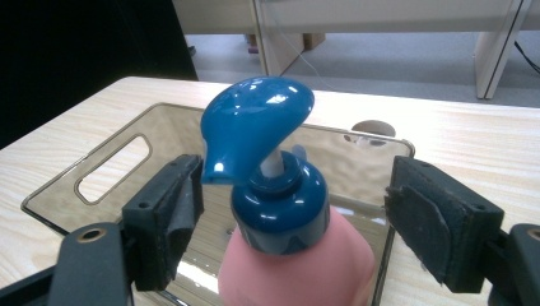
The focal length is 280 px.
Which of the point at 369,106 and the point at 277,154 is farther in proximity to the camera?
the point at 369,106

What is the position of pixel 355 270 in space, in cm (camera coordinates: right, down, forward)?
(3.7, 5.0, 11.7)

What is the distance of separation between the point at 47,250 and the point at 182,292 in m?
0.163

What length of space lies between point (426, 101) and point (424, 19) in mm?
1215

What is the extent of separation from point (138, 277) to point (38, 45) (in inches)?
48.24

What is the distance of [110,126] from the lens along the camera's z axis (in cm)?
44.6

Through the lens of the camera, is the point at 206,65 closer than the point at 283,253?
No

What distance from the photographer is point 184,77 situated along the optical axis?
144.6cm

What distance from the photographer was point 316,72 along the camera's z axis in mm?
1928

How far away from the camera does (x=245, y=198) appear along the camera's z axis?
100mm

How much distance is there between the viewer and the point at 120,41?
123.8 cm

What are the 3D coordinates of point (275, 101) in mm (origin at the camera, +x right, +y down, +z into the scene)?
(1, -11, 61)

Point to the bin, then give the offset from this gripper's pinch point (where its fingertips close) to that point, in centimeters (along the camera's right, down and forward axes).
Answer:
(96, 167), offset (-17.1, 0.7, 14.5)

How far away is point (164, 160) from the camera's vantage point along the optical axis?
328mm

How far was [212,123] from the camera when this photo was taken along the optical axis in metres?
0.058

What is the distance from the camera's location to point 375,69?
182.4cm

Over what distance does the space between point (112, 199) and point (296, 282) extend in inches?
9.55

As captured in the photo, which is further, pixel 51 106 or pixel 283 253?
pixel 51 106
